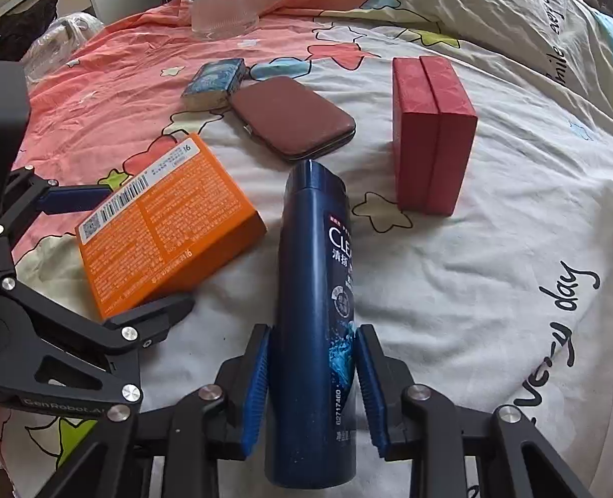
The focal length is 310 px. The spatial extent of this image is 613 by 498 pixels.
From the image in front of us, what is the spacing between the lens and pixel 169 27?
1.416ft

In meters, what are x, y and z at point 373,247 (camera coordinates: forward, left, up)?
(0.159, -0.035, 0.001)

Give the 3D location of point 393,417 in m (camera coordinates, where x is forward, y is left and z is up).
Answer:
(0.068, -0.022, -0.043)

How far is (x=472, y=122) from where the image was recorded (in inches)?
4.46

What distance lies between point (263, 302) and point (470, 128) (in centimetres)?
12.7

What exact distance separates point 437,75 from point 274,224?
122 millimetres

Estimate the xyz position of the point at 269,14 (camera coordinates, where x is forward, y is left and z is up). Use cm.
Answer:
(38.9, 6.1, 37.7)

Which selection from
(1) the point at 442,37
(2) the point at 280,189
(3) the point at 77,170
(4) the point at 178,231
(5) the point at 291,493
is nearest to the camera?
(5) the point at 291,493

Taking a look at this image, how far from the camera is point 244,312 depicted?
147mm

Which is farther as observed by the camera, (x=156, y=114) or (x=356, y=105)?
(x=156, y=114)

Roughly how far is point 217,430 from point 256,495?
0.072 metres

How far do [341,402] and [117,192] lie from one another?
166mm

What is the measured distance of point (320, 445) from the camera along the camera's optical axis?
0.079 m

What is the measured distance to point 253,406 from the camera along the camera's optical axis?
7.6 centimetres

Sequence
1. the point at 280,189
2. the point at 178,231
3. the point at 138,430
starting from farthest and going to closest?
the point at 280,189 > the point at 178,231 > the point at 138,430

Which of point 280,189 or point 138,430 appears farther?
point 280,189

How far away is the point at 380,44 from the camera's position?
0.300 metres

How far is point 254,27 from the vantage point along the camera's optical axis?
35.6 centimetres

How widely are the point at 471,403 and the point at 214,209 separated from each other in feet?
0.493

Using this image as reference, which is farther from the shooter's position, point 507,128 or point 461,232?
point 507,128

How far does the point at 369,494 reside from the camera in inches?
3.88

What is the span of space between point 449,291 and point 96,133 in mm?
343

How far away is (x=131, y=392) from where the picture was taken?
9.4 cm
